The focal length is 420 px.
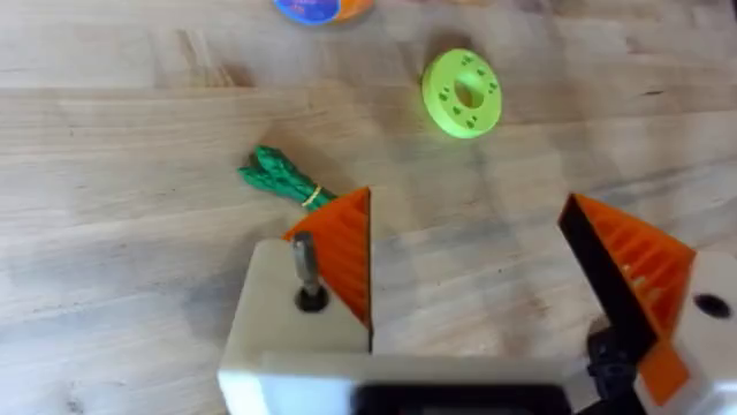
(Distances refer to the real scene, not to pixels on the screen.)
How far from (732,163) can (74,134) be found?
96.3 cm

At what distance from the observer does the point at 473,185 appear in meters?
0.45

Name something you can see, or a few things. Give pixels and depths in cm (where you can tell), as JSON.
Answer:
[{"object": "small metal screw", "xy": [304, 256]}, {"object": "dark-green vegetable", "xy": [276, 179], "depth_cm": 32.5}]

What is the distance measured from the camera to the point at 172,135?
0.32 m

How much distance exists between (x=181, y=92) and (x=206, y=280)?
0.491 feet

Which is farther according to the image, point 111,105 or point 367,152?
point 367,152

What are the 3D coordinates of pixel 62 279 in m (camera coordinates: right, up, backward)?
(-0.196, -0.044, -0.272)

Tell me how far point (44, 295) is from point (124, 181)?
8.8cm

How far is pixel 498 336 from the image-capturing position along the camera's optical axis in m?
0.42

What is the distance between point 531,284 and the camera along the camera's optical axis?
0.46 metres

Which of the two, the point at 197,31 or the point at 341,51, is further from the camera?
the point at 341,51

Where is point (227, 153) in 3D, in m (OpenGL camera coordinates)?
(-0.111, 0.047, -0.338)

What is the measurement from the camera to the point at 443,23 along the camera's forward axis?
0.49 meters

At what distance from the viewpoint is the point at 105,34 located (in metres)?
0.32

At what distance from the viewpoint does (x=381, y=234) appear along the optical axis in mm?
386

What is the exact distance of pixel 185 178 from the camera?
320 mm

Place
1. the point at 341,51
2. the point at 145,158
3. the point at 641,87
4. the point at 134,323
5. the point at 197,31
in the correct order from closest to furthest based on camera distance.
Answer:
the point at 134,323, the point at 145,158, the point at 197,31, the point at 341,51, the point at 641,87

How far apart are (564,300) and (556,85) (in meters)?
0.28
